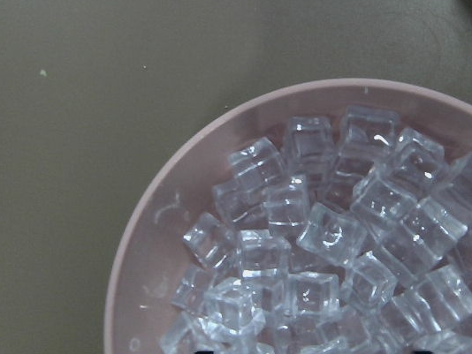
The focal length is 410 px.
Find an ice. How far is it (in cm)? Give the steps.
Location: (332, 235)
Endpoints: (307, 224), (360, 249)
Apparent size = sqrt((360 - 307)**2 + (249 - 224)**2) = 59 px
Real size ~ 2.8 cm
Depth = focal length * real size / apparent size = 410 * 2.8 / 59 = 19.5 cm
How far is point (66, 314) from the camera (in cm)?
27.9
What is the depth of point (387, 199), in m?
0.19
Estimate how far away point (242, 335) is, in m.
0.20
